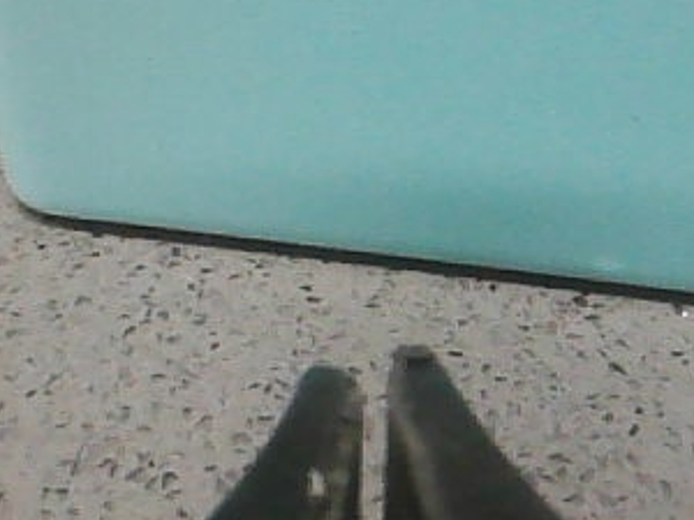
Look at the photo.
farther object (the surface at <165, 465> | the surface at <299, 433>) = The surface at <165, 465>
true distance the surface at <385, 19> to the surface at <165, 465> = 2.9 inches
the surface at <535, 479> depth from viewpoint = 6.8 inches
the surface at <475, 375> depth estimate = 7.4 inches
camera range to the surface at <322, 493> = 3.4 inches
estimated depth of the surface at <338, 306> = 7.8 inches
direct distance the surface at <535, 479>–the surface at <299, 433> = 3.3 inches
